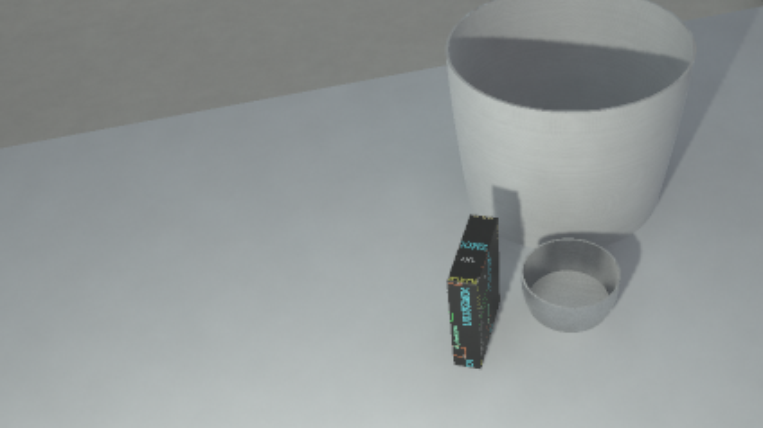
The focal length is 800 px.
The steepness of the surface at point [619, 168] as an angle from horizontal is 86°.
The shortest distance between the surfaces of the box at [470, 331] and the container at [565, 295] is 0.8 inches.
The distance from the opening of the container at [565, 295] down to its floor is 1.5 inches.
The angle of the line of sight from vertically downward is 50°.
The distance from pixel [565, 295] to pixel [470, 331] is 5.3 inches.
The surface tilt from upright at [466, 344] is 0°.
